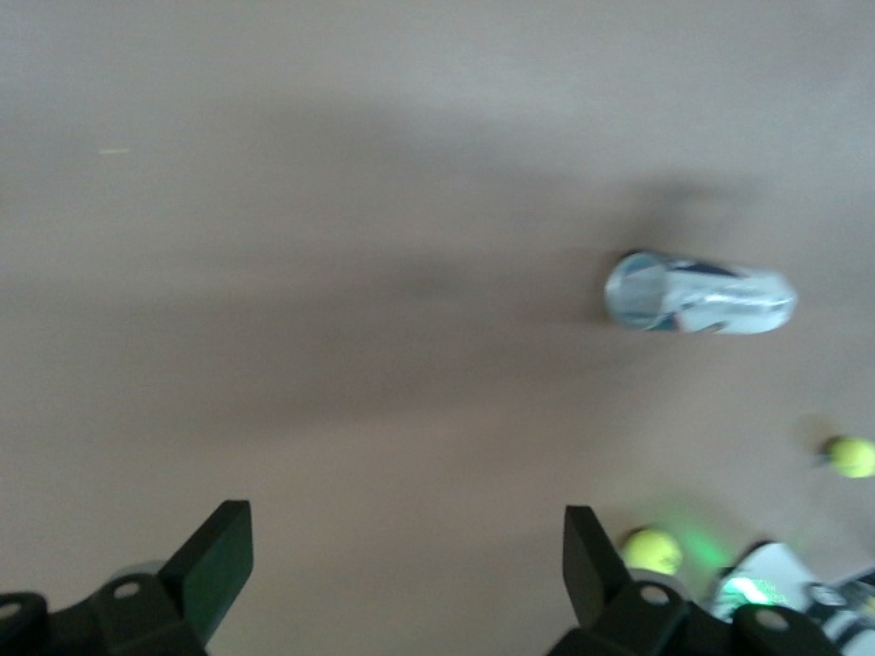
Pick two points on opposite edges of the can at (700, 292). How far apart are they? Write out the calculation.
Actual span ~ 7.1 cm
Endpoints: (695, 331), (704, 262)
Span in pixels = sqrt((704 - 695)**2 + (331 - 262)**2) = 70 px
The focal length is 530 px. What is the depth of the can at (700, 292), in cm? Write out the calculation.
Depth = focal length * actual span / span in pixels = 530 * 7.1 / 70 = 53.8 cm
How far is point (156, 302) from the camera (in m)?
0.36
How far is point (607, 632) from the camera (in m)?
0.10
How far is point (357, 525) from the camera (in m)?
0.52
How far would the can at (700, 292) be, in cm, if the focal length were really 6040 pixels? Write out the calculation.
Depth = focal length * actual span / span in pixels = 6040 * 7.1 / 70 = 612.6 cm
